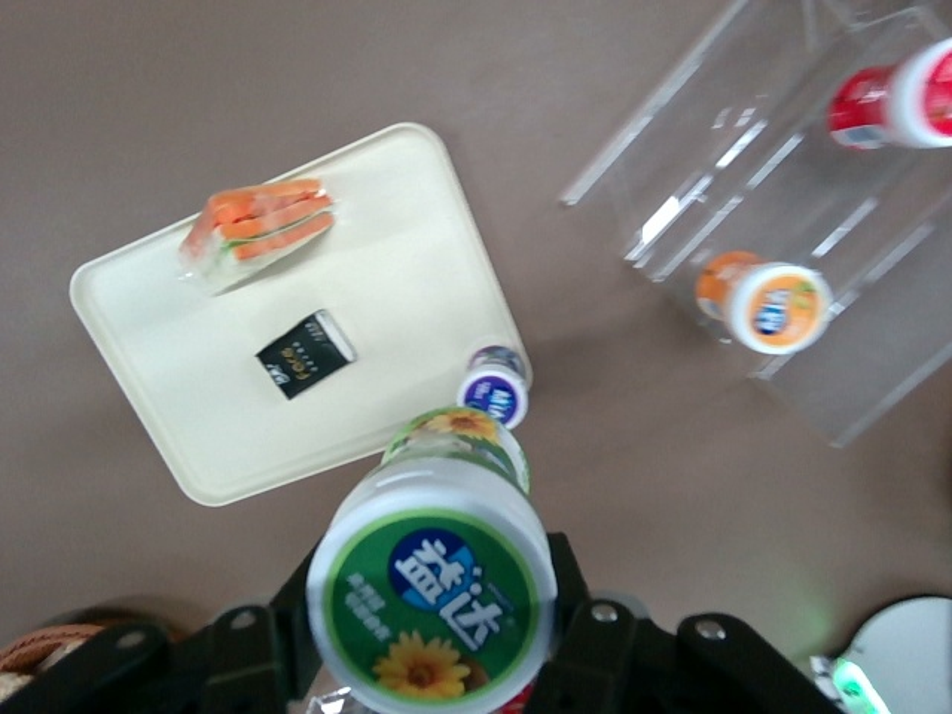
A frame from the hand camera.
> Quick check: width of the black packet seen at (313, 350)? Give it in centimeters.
About 5.2 centimeters.
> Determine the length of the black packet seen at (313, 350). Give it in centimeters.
About 7.5 centimeters.
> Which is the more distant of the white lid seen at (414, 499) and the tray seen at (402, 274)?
The tray.
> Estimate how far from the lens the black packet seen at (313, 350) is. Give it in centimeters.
About 51.3 centimeters.
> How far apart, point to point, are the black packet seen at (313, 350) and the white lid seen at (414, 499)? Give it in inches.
About 16.6 inches.
